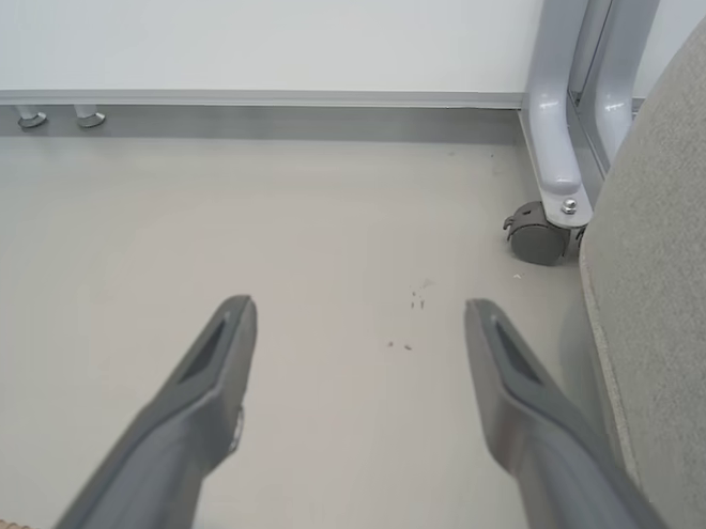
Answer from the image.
When pixel <331, 77> and pixel <508, 524> are compared by camera distance, the farther is pixel <331, 77>.
The picture puts pixel <148, 129> at a depth of 70.7 cm.
Measured from the camera, the farther of pixel <676, 169> and pixel <448, 448> is pixel <448, 448>.
The segment joining pixel <331, 77> and pixel <148, 129> has a length of 27.9 cm.
The distance between the lens and pixel <417, 375> is 43.6 cm.
Pixel <385, 96> has a depth from the camera of 60.5 cm.
The segment joining pixel <508, 524> and pixel <417, 375> has a length of 12.8 cm.
